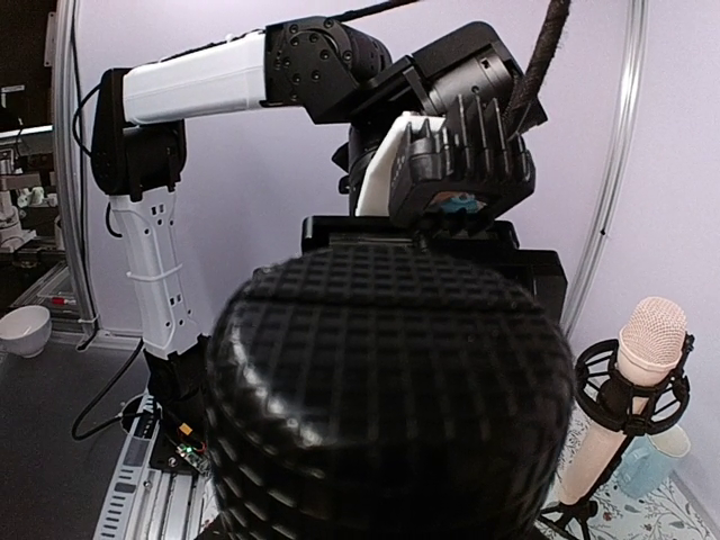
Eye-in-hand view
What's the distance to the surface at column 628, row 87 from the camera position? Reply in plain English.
Measured from the camera, the surface at column 628, row 87 is 584 mm away.

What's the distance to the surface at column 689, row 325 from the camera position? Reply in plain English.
Measured from the camera, the surface at column 689, row 325 is 481 mm away.

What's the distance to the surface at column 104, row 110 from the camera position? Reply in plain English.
Measured from the camera, the surface at column 104, row 110 is 285 mm away.

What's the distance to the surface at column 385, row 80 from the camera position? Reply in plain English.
Measured from the camera, the surface at column 385, row 80 is 201 mm away.

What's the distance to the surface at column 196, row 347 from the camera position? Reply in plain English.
Measured from the camera, the surface at column 196, row 347 is 435 mm away.

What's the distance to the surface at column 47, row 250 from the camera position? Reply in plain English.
Measured from the camera, the surface at column 47, row 250 is 877 mm away.

